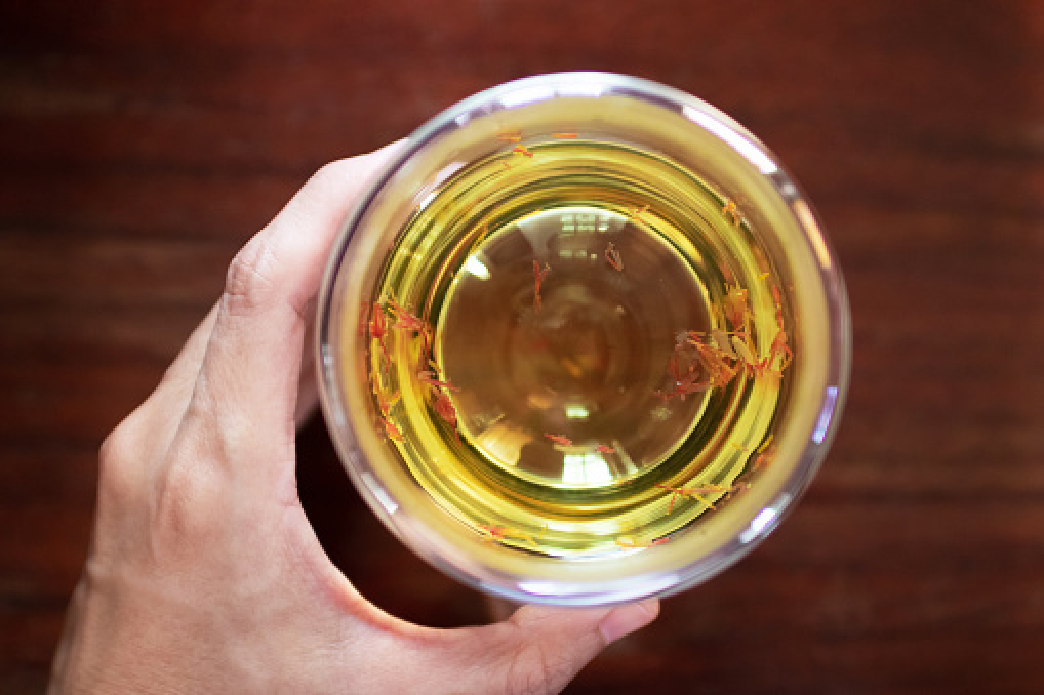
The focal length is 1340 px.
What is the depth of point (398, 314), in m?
0.221
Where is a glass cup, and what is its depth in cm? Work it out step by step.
Location: (597, 306)
Opposite edges: (474, 585), (692, 97)
Apparent size = √((692 − 474)² + (585 − 97)²) = 534 px
Physical size ≈ 8.8 cm
Depth = focal length × physical size / apparent size = 1340 × 8.8 / 534 = 22.1 cm
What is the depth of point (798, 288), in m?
0.210
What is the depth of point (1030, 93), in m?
0.265
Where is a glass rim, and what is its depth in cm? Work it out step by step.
Location: (764, 171)
Opposite edges: (505, 85), (706, 577)
Apparent size = √((706 − 505)² + (577 − 85)²) = 531 px
Physical size ≈ 8.2 cm
Depth = focal length × physical size / apparent size = 1340 × 8.2 / 531 = 20.7 cm
